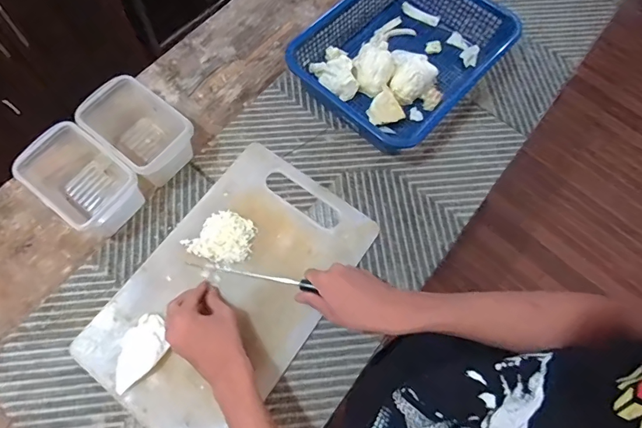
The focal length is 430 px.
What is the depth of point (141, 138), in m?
0.604
